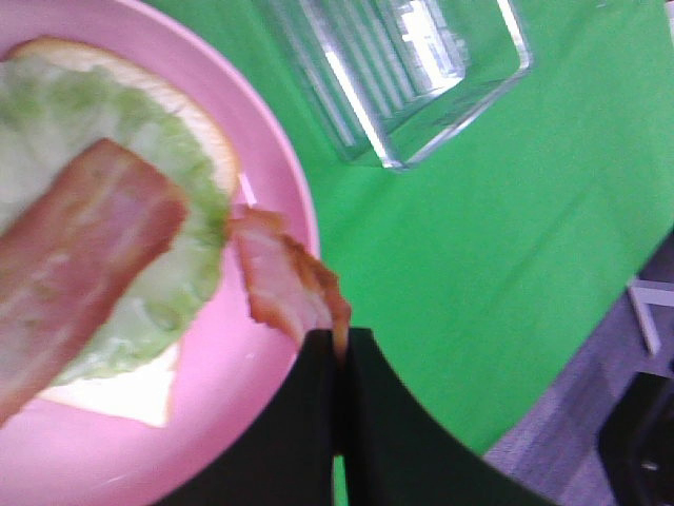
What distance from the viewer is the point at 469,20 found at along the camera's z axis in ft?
1.026

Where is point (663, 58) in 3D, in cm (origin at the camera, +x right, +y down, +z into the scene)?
(26.1, -13.6, 41.7)

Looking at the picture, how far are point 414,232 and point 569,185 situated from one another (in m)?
0.140

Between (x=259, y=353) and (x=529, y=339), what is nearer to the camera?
(x=259, y=353)

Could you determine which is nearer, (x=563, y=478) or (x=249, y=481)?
(x=249, y=481)

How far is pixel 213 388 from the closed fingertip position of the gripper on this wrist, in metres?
0.126

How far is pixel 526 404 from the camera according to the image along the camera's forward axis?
345mm

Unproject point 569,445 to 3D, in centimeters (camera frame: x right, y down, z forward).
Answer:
(64.6, 59.4, 144.7)

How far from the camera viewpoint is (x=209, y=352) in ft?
0.747

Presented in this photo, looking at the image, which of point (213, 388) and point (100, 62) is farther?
point (213, 388)

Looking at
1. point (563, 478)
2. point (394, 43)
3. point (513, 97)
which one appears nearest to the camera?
point (394, 43)

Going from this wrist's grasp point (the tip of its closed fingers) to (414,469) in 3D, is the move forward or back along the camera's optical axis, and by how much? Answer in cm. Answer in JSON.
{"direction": "back", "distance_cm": 5.4}

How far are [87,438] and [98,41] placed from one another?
15.3 cm

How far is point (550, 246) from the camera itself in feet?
1.164

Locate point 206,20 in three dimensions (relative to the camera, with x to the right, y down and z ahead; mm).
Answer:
(-57, -93, 233)

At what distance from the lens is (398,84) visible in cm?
28.6

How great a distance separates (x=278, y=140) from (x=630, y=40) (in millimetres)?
322

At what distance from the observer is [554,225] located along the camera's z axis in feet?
1.171

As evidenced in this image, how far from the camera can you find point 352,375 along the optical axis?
95mm

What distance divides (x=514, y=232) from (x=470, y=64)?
0.109 metres

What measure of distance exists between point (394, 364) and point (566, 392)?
134.9cm

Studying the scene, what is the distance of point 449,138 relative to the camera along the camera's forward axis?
0.306 meters

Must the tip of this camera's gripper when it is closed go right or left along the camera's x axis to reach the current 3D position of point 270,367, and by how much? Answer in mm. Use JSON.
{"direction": "left", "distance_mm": 30}

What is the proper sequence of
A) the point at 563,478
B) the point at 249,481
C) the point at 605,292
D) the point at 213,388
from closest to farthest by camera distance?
the point at 249,481 → the point at 213,388 → the point at 605,292 → the point at 563,478

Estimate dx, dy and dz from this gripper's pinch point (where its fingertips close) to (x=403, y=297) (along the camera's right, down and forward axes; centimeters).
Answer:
(3.9, 0.7, 17.2)

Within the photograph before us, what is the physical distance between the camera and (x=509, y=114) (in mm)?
330

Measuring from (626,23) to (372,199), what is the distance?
0.263m
